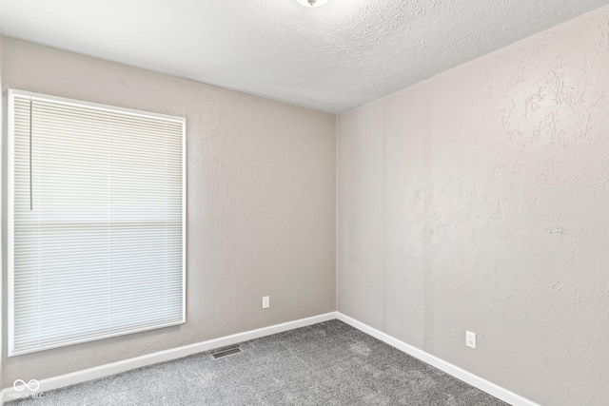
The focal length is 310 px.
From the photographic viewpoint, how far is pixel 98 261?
7.72 feet

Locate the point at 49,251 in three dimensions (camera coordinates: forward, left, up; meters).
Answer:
(2.19, 1.80, -0.34)

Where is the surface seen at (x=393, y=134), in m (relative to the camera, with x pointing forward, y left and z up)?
(2.96, -0.85, 0.66)

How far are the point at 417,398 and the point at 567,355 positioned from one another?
0.94m

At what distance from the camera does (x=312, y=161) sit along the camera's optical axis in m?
3.49

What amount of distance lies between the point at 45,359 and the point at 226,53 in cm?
254

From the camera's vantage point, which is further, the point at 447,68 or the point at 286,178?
the point at 286,178

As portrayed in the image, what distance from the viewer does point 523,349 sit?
2010mm

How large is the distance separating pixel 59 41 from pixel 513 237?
3367 mm

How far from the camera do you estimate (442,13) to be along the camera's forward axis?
5.78 ft

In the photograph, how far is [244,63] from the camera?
240 centimetres

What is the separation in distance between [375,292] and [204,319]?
168 centimetres

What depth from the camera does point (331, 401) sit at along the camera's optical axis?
6.88 ft

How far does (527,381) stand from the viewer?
1.99 m

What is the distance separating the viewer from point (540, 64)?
6.39 feet

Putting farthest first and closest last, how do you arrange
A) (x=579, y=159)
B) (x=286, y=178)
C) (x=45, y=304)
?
(x=286, y=178), (x=45, y=304), (x=579, y=159)

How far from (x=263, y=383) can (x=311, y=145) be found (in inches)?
92.4

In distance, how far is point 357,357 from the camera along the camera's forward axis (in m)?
2.70

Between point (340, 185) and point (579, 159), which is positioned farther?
point (340, 185)

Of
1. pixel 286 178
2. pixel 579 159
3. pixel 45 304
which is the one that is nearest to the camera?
pixel 579 159

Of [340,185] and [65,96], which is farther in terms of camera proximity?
[340,185]

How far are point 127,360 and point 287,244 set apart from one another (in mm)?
1697

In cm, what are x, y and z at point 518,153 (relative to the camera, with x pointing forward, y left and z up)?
(206, -142, 33)
